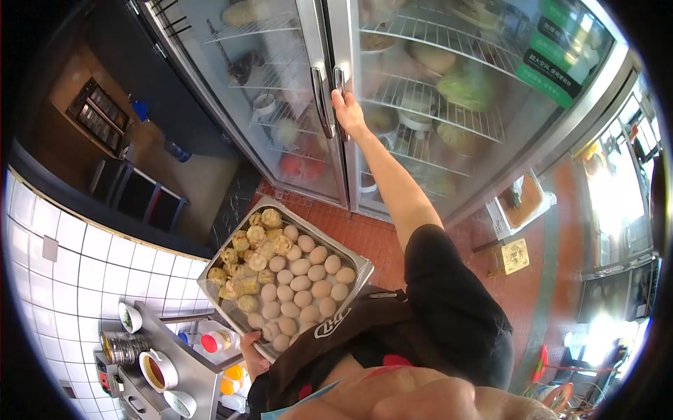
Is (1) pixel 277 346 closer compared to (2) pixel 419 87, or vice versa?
(1) pixel 277 346

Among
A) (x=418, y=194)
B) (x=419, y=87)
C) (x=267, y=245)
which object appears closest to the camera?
(x=418, y=194)

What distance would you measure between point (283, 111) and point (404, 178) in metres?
0.844

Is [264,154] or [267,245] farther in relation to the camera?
[264,154]

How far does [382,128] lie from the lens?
86.1 cm

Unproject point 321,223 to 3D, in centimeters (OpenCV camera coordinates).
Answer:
(-11.3, 13.2, 146.2)

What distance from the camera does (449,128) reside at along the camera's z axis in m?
0.740

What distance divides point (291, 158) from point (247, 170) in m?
0.525

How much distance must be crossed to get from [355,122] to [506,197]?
3.362 feet

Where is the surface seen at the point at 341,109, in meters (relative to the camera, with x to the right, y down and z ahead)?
(0.007, -0.204, 0.434)

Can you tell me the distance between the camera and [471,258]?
129.0 centimetres

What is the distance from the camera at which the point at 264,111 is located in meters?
0.961

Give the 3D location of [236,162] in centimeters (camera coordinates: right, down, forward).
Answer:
(-83.4, -34.8, 161.1)

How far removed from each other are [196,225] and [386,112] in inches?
69.81

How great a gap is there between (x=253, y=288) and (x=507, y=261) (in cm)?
145.8

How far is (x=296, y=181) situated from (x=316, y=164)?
18.2 centimetres

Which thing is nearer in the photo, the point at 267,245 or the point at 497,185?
the point at 267,245

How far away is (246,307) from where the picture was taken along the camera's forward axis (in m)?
0.459

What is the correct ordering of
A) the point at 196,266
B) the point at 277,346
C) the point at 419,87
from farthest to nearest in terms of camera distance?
the point at 196,266
the point at 419,87
the point at 277,346

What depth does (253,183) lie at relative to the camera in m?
1.592

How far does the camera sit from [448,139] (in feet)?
2.477

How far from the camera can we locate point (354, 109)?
1.431 ft

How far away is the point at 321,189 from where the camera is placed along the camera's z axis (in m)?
1.453
